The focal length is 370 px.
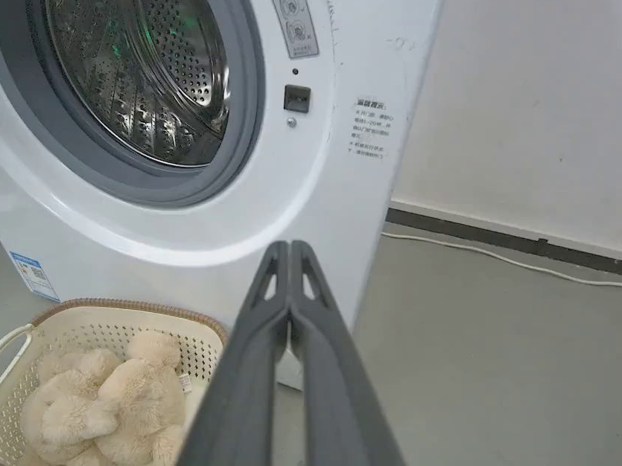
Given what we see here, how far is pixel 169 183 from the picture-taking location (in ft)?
1.459

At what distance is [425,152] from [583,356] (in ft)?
1.689

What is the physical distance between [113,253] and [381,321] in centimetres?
50.8

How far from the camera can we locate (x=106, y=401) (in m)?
0.430

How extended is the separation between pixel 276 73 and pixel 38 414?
1.632ft

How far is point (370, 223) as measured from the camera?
13.77 inches

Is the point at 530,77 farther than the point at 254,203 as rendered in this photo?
Yes

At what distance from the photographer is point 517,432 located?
598mm

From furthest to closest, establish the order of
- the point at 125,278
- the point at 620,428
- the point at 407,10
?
the point at 620,428 → the point at 125,278 → the point at 407,10

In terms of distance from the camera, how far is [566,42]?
2.225 ft

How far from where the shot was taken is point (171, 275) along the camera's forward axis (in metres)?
0.489

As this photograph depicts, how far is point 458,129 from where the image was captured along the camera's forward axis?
0.819 meters

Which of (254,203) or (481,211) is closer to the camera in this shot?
(254,203)

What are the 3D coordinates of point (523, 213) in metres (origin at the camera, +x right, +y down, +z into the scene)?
(0.490, -0.046, 0.880)

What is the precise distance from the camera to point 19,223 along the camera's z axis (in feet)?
1.726

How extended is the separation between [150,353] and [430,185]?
0.719 meters

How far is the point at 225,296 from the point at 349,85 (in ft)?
1.041

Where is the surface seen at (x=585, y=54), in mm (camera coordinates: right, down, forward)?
(497, -323, 679)

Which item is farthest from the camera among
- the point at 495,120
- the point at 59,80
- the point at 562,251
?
the point at 562,251

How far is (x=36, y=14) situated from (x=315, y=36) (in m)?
0.366

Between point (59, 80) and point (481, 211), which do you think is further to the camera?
point (481, 211)

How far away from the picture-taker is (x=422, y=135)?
0.849m

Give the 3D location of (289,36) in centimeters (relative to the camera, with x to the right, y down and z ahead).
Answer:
(-1.7, -15.7, 28.9)
